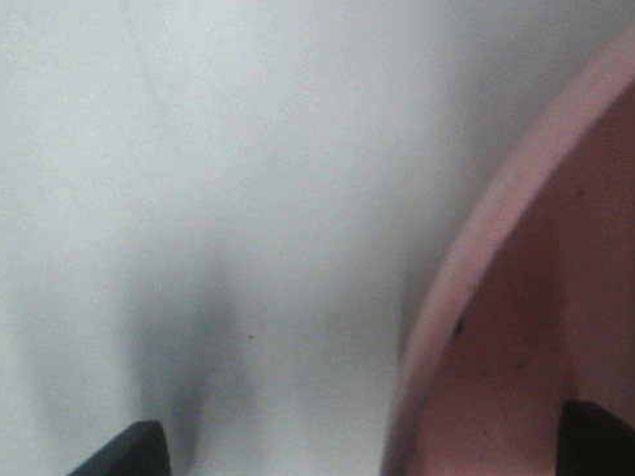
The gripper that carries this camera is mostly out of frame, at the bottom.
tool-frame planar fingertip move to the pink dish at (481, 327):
Right 2.3 cm and up 2.4 cm
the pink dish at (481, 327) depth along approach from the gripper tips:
0.5 cm
